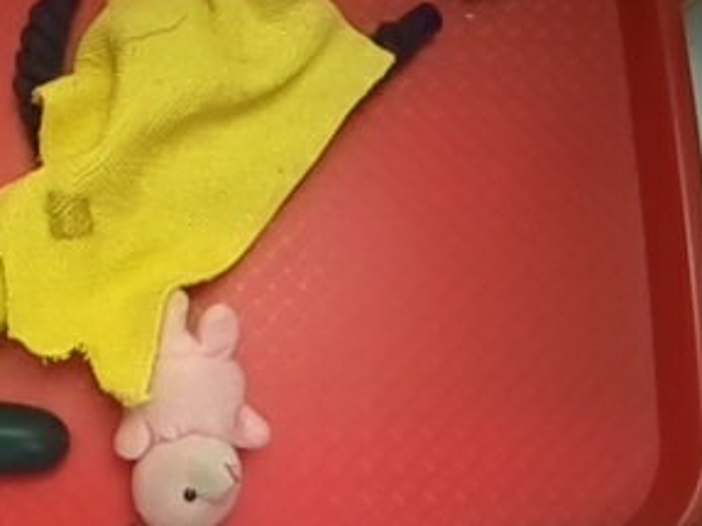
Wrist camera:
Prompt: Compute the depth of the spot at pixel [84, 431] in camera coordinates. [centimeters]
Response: about 27.7 cm

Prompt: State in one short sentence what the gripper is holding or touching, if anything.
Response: No gripper is clearly visible, so nothing can be seen being held or touched.

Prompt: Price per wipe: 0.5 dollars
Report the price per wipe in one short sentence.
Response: The price per wipe is 0.5 dollars.

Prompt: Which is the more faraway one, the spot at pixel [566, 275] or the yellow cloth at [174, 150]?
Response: the spot at pixel [566, 275]

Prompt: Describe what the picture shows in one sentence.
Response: A yellow cloth lies over a dark object on a red tray, next to a pink plush toy and a dark green rounded object.

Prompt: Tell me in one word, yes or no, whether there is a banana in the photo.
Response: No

